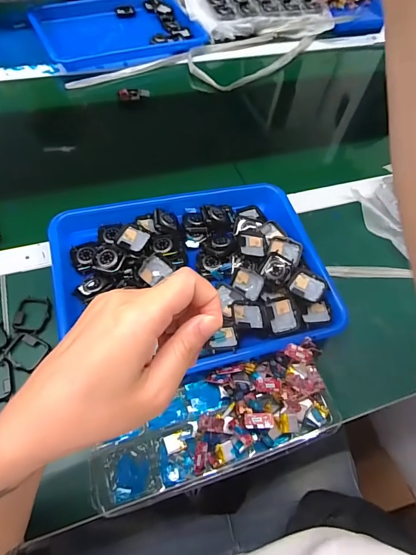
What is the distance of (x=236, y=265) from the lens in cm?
46.6

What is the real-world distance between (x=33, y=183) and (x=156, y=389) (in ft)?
5.383

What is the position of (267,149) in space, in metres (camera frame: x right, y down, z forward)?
(0.315, -0.684, 1.971)

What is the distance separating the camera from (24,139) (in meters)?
1.512

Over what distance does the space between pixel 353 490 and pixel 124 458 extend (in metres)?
0.388

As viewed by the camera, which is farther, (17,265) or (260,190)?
(260,190)

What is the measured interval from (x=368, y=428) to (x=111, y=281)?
680mm

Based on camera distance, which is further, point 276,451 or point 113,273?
point 113,273

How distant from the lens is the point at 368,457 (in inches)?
31.50

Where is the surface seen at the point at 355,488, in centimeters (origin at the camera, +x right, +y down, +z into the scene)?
(22.6, 32.4, 56.7)

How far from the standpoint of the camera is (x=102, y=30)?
837mm

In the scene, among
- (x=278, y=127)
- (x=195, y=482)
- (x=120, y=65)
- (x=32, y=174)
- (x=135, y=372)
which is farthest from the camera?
(x=278, y=127)

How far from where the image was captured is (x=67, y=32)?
2.622ft

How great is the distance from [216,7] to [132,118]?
740mm

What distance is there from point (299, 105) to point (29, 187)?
1.265 metres

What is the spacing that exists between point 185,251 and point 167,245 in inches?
1.05

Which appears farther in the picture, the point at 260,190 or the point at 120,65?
the point at 120,65

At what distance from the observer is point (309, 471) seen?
21.38 inches

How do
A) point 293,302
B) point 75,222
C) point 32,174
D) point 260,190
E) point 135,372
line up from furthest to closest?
point 32,174 → point 260,190 → point 75,222 → point 293,302 → point 135,372

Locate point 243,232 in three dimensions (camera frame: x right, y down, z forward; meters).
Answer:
(0.047, -0.060, 0.493)

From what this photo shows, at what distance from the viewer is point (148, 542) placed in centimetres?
48.3

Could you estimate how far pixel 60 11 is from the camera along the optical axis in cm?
78.2

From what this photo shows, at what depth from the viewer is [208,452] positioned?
1.224 ft
